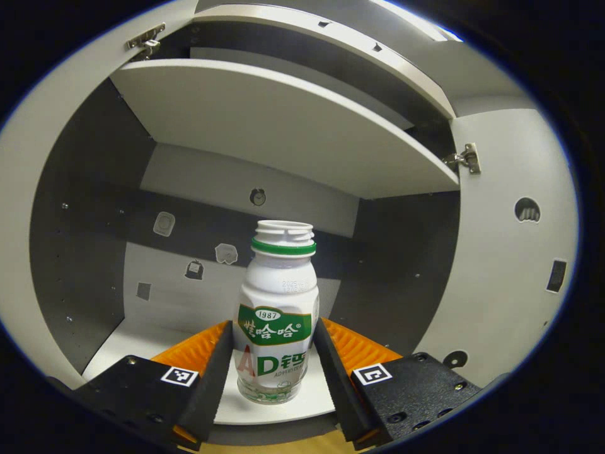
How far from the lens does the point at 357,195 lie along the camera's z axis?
483 millimetres

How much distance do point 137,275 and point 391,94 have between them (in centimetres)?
64.4

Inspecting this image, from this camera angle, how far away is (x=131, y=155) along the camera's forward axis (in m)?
0.212

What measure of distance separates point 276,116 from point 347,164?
6.24 inches

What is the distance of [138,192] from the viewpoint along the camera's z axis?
29.2 centimetres

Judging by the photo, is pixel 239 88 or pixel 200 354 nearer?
pixel 200 354

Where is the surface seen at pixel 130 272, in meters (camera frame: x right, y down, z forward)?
(-0.348, 0.108, 0.292)

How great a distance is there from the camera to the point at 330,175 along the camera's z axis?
0.395m

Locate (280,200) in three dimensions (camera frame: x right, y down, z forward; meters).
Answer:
(-0.047, -0.065, 0.423)

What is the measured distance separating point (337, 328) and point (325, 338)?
0.015 m

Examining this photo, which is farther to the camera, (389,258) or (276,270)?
(389,258)

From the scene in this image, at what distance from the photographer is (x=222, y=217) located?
1.227 feet

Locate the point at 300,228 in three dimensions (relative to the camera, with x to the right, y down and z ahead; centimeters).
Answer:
(-0.1, 0.1, 10.2)

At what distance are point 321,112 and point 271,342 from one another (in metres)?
0.244

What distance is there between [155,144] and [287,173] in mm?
295

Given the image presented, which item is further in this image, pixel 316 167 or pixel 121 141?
pixel 316 167

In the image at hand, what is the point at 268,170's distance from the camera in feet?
1.337

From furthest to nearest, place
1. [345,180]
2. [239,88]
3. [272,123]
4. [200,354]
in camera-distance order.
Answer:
[345,180] > [272,123] > [239,88] > [200,354]

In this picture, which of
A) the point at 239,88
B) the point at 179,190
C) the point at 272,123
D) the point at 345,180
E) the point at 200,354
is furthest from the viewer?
the point at 345,180

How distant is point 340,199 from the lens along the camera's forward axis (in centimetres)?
48.8

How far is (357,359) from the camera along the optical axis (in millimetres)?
83

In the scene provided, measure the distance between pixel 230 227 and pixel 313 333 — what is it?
0.315 meters

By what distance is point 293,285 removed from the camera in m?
0.100
